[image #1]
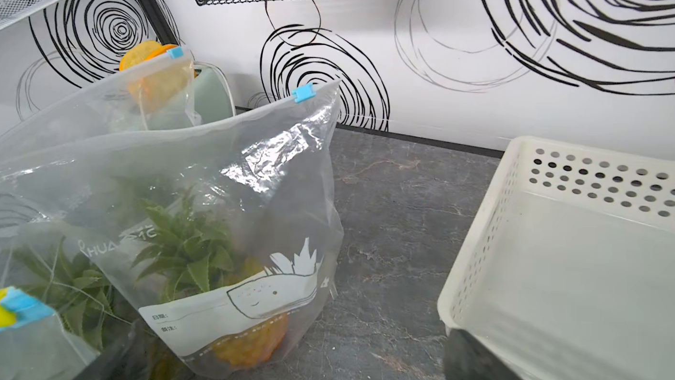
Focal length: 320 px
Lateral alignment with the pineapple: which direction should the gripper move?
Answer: left
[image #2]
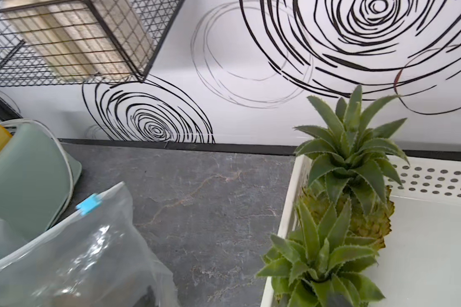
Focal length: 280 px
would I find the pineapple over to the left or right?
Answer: right
